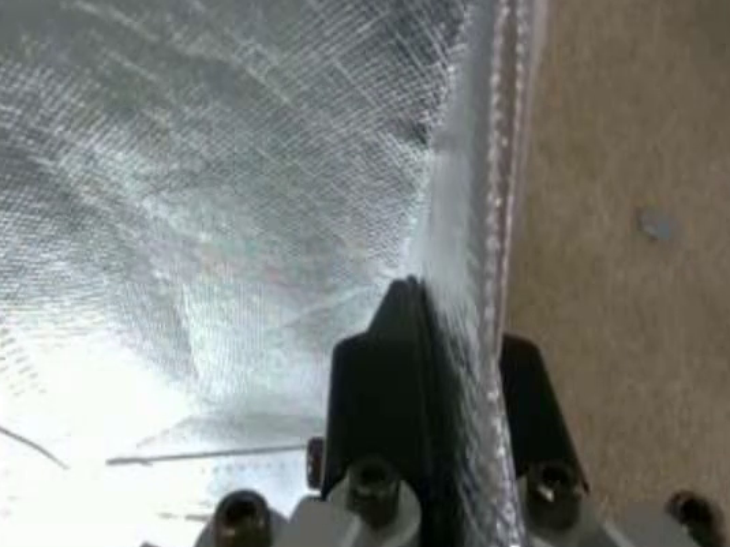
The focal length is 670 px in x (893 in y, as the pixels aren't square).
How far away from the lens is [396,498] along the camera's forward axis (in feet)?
0.308

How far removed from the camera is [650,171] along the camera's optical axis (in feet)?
1.495

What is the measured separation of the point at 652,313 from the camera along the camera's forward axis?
41.1cm

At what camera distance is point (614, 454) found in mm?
370

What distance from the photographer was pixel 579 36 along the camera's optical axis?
0.493 meters

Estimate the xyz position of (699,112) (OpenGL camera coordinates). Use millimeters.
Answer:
(244, 88, -487)

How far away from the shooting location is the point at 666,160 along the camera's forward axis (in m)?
0.463

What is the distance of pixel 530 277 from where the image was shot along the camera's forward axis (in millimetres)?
404

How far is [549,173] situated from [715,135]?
5.60 inches

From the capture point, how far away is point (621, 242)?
1.405 feet

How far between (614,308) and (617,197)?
0.217 feet

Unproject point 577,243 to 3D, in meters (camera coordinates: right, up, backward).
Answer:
(0.134, 0.014, -0.420)

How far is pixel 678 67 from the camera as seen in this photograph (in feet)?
1.642

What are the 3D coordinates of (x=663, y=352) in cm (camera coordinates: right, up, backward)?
(18.1, -3.7, -40.2)
